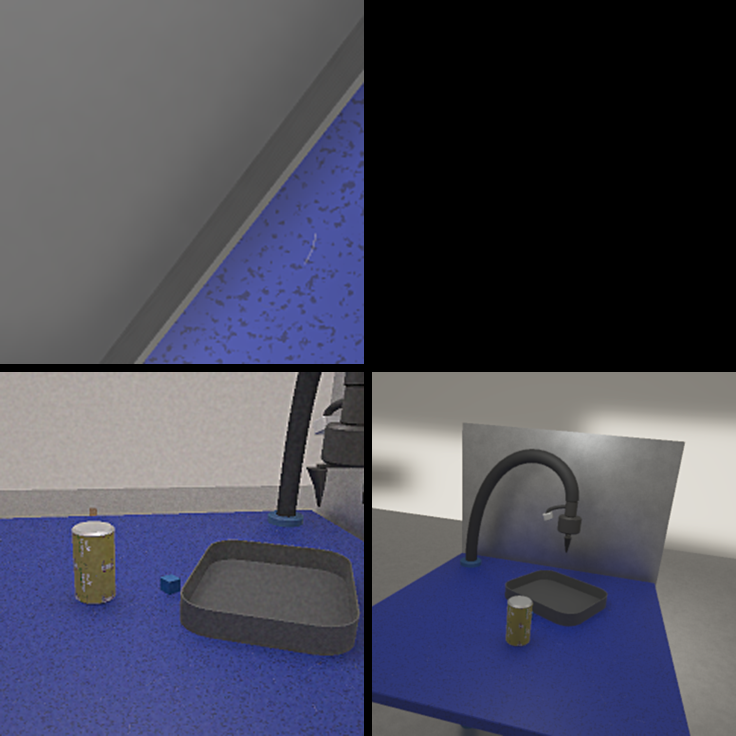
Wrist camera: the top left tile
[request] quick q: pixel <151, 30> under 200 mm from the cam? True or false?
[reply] false
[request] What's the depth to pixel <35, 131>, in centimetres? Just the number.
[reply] 27.9
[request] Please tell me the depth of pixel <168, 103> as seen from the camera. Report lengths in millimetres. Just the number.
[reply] 271
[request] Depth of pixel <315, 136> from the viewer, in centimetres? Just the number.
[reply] 23.0
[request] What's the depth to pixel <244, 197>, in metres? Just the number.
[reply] 0.260
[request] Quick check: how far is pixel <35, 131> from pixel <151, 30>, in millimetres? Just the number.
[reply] 58
